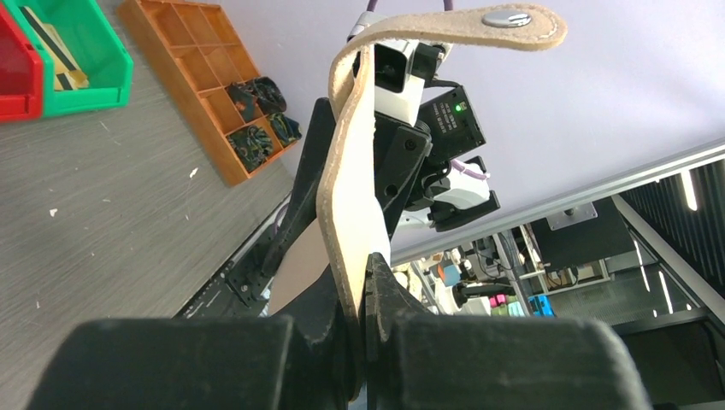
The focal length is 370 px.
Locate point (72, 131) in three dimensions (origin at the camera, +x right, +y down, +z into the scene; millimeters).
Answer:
(-373, -97, 470)

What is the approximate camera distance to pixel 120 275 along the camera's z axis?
46.0 centimetres

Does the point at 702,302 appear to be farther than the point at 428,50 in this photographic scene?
Yes

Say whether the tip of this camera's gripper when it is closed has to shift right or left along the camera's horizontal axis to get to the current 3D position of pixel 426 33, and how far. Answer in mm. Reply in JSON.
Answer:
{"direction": "right", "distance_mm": 19}

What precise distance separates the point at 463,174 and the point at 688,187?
16.519ft

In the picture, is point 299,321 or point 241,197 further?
point 241,197

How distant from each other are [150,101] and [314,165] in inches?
19.85

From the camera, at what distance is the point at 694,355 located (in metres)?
4.160

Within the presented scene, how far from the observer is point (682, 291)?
451.2cm

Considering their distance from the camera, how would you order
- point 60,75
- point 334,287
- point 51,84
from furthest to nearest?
point 60,75, point 51,84, point 334,287

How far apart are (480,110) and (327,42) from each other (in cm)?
36.7

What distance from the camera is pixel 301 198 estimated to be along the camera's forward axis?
234mm

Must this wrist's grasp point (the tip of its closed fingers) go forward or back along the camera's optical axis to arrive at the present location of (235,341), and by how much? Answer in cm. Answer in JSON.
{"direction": "back", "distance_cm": 11.7}

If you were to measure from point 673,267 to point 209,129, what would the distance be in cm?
573.7

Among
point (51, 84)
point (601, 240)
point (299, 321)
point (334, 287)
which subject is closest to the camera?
point (299, 321)

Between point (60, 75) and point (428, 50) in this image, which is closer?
point (428, 50)

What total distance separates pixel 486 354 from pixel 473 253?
111.8 centimetres

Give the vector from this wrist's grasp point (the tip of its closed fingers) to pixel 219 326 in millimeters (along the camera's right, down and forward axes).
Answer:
(-11, -7, -116)

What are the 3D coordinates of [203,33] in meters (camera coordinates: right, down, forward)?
(-0.327, -0.357, 0.754)

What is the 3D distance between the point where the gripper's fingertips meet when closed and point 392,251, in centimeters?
85.6

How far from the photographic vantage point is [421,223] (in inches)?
25.67

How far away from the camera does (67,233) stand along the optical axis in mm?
424

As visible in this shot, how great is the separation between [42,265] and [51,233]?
0.123ft

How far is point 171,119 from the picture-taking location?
632 millimetres

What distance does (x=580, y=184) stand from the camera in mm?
829

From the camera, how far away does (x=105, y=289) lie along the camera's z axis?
43.8 cm

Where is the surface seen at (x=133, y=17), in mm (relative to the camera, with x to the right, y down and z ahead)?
(-377, -313, 602)
